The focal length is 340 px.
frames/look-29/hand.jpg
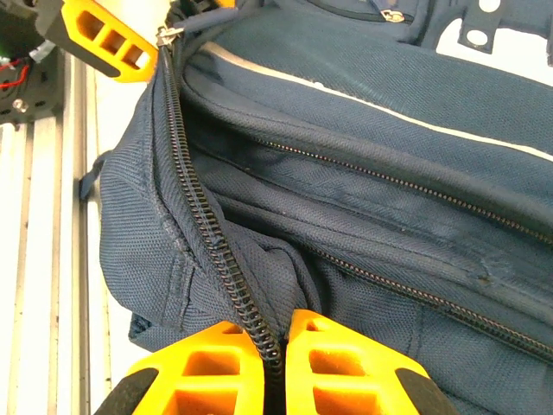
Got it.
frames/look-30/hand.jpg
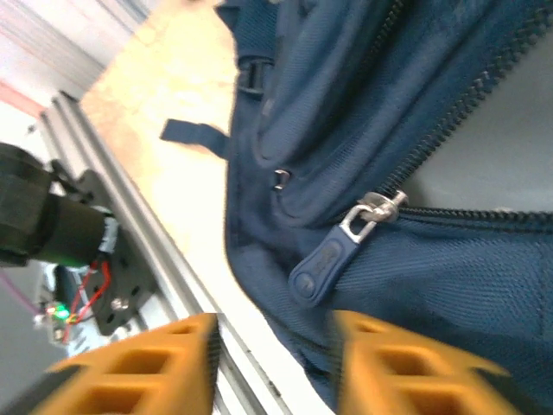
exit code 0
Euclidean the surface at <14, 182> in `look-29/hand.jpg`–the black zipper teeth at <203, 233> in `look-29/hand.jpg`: 336 millimetres
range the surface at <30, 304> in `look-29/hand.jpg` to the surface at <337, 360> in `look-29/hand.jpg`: 294 millimetres
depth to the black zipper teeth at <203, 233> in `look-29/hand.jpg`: 74 millimetres
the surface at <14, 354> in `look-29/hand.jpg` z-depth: 258 millimetres
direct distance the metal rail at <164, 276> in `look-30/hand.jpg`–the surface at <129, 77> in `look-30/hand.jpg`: 297 millimetres
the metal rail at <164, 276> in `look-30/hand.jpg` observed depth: 301 millimetres
